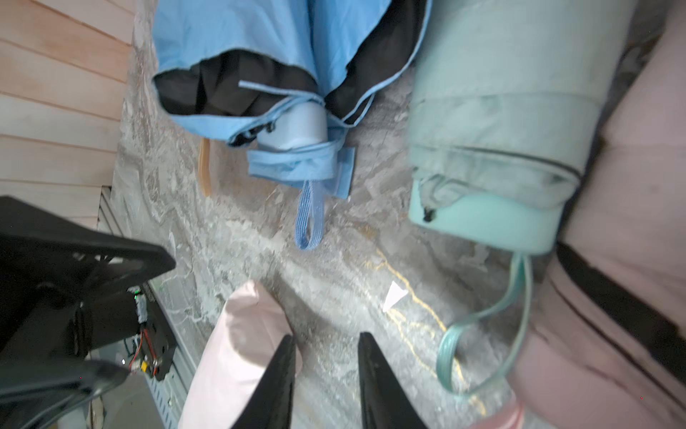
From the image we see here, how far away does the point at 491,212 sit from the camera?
86 millimetres

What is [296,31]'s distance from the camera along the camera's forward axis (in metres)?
0.12

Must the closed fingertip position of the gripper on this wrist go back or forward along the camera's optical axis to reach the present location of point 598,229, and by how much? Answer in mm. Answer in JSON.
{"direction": "back", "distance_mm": 20}

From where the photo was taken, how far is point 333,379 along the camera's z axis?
0.547 ft

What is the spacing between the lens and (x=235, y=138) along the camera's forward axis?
0.458 feet

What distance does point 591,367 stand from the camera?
0.08m

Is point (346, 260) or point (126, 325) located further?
point (126, 325)

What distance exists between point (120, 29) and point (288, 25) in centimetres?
47.6

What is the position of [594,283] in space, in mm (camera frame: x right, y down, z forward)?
(82, 21, 74)

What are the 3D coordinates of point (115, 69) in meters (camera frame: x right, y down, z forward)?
(-0.377, -0.234, 0.422)

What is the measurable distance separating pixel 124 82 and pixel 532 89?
600 millimetres

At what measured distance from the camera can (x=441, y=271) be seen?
0.414ft

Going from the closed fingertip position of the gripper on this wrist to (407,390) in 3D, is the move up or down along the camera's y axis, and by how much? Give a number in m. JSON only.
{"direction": "down", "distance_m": 0.044}

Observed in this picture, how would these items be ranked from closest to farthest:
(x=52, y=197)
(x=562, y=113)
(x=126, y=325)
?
(x=562, y=113)
(x=126, y=325)
(x=52, y=197)

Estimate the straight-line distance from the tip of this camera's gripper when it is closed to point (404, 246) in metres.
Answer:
0.07

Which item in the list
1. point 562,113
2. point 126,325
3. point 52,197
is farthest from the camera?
point 52,197

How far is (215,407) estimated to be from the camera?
16.8 centimetres

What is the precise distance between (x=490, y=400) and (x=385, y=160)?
124mm

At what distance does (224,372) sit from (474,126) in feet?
0.64

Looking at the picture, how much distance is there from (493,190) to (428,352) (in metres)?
0.09

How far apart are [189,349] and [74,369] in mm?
246

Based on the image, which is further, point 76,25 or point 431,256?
point 76,25

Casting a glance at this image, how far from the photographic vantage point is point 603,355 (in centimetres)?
7.4

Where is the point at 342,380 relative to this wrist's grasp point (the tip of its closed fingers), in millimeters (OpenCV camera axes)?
(8, 56, 67)

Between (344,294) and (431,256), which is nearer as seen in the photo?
(431,256)

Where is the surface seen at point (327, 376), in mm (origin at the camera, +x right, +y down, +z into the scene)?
(-2, 109, 170)

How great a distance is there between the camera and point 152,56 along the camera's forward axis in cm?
35.5
